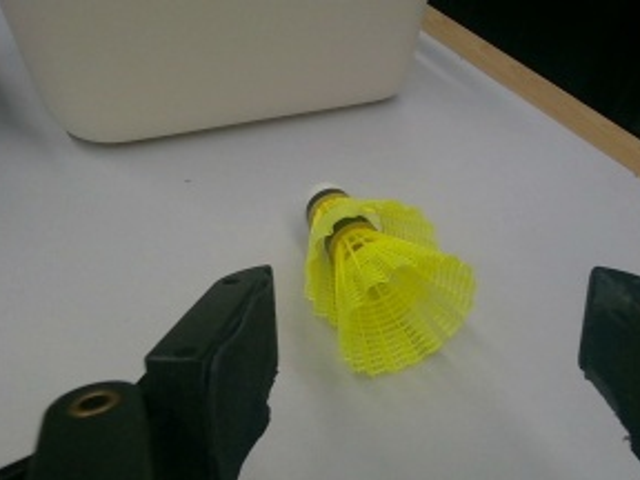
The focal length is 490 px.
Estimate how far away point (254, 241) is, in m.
0.256
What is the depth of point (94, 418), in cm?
6.1
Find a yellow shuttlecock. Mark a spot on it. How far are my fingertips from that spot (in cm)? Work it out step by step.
Where the fingertips would meet: at (426, 294), depth ≈ 11.2 cm
Yellow shuttlecock: at (401, 321), depth ≈ 23.0 cm
Ahead = object depth - fingertip depth = 23.0 - 11.2 = 11.8 cm
Right of the fingertips ≈ -0.3 cm
Down from the fingertips ≈ 1.9 cm
Distance = √(ahead² + right² + down²) = √(11.8² + (-0.3)² + 1.9²) = 12.0 cm
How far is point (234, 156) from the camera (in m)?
0.301
